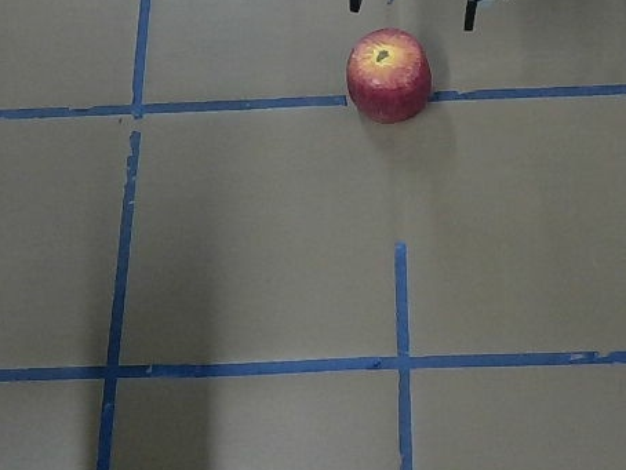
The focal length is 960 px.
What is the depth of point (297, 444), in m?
0.767
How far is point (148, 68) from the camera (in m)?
0.911
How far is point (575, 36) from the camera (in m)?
0.901
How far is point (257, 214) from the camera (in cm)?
84.4
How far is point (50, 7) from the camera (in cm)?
94.7
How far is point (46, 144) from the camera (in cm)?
88.9
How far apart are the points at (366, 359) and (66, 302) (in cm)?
26.2
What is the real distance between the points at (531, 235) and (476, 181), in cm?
6.6
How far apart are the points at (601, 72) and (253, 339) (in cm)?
39.3
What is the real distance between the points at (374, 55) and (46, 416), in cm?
40.2
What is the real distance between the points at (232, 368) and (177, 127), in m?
0.228
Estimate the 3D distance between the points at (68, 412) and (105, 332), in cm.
6.9
